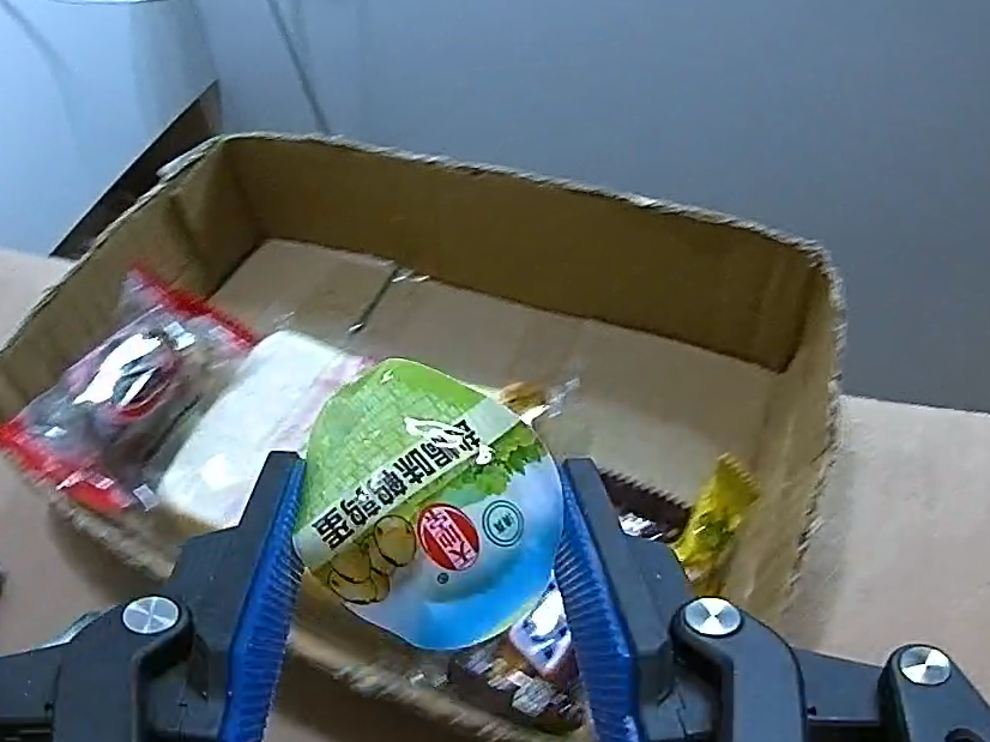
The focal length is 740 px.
- Width of the round green-lidded jelly cup greater than 2.2 centimetres?
- yep
- the open brown cardboard box or the round green-lidded jelly cup nearer to camera
- Should be the round green-lidded jelly cup.
